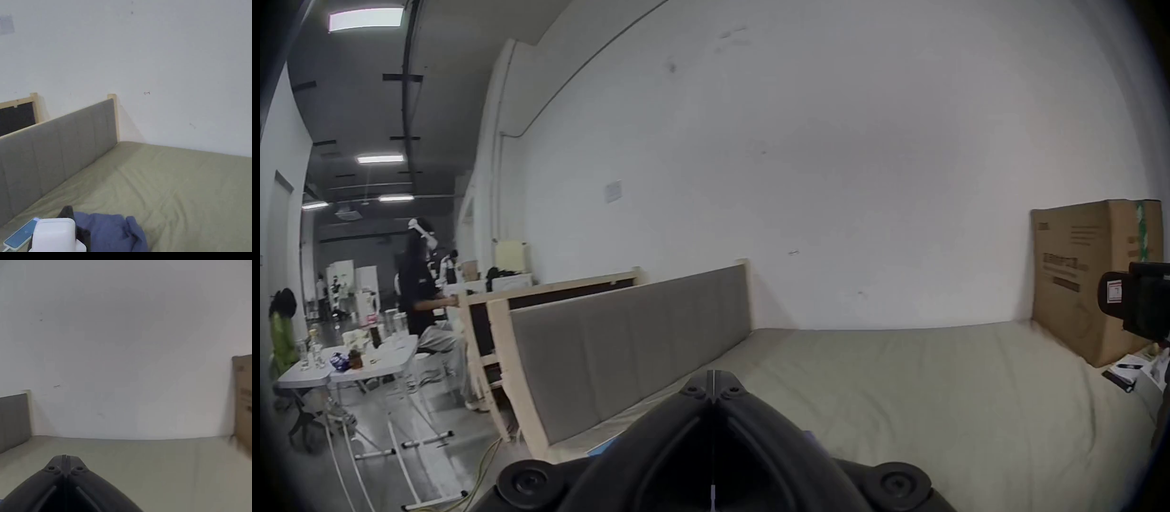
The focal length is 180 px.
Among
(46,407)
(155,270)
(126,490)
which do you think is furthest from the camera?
(46,407)

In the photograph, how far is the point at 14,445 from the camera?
104.8 cm

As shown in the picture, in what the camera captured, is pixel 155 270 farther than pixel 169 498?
Yes

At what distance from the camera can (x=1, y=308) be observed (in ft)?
4.25

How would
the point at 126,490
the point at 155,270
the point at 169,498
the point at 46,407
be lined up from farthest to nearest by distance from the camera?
the point at 46,407, the point at 155,270, the point at 126,490, the point at 169,498

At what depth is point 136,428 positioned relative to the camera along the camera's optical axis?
3.995 feet

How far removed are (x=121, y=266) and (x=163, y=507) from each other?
4.605 feet

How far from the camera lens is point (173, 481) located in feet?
2.21

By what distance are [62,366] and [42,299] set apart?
604mm

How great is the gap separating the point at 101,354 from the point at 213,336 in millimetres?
772

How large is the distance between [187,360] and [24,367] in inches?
49.11

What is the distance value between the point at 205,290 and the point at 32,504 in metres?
1.37

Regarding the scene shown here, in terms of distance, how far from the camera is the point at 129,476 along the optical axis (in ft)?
2.41

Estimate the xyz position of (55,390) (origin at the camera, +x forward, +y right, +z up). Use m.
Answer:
(1.283, -0.524, -0.036)

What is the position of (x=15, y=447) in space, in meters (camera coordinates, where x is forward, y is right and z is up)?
(1.002, -0.717, -0.435)

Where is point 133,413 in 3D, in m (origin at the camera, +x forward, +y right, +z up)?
(1.214, 0.056, -0.181)

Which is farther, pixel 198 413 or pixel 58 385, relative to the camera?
pixel 58 385

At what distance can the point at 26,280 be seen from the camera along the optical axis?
1.25 metres

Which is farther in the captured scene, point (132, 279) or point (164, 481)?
point (132, 279)

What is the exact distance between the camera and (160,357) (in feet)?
3.83

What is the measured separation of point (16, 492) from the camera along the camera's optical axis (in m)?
0.06

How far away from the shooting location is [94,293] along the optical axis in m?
1.19

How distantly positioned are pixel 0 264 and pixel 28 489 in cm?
215.2
